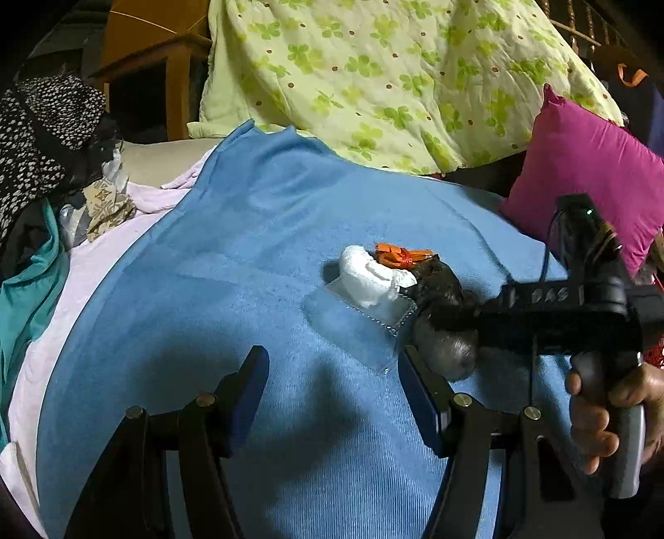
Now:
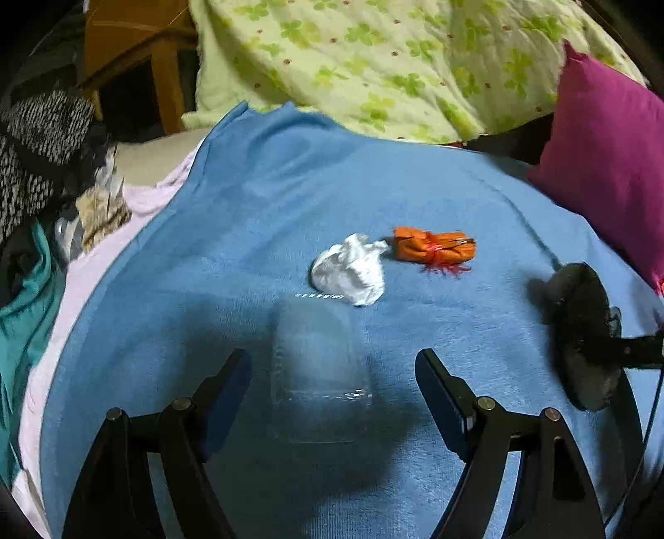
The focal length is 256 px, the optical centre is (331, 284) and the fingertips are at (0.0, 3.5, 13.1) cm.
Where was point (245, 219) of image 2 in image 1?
[253, 227]
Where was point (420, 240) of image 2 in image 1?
[396, 254]
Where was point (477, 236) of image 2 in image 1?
[443, 254]
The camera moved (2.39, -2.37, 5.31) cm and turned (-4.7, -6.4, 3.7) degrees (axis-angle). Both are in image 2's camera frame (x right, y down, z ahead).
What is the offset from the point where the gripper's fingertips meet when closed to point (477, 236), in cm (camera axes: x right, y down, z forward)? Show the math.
In image 1: (443, 254)
Lens distortion: too large to triangulate
Estimated depth ≈ 23.3 cm
Right of the camera ≈ 15.3 cm
Down from the camera ≈ -5.1 cm
Offset = (right, down, depth) - fingertips = (15.3, -5.1, 23.3) - (0.0, 3.5, 13.1) = (15.3, -8.6, 10.2) cm
If I closed now, would that point be between the fingertips? no
